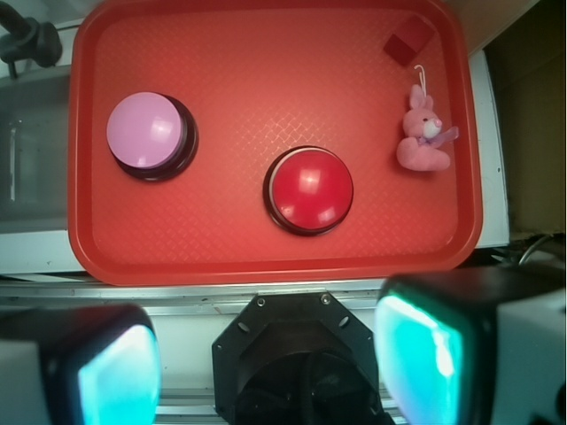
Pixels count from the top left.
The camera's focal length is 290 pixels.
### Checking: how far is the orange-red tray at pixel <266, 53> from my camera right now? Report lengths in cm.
around 30.4 cm

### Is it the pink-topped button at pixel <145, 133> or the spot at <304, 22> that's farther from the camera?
the spot at <304, 22>

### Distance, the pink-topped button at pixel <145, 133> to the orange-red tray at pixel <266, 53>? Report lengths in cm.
around 15.2 cm

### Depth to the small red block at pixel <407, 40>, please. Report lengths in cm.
around 28.1 cm

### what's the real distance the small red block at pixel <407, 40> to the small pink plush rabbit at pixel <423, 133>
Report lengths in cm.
around 10.0 cm

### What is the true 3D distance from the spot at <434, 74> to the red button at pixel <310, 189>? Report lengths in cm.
around 19.6 cm

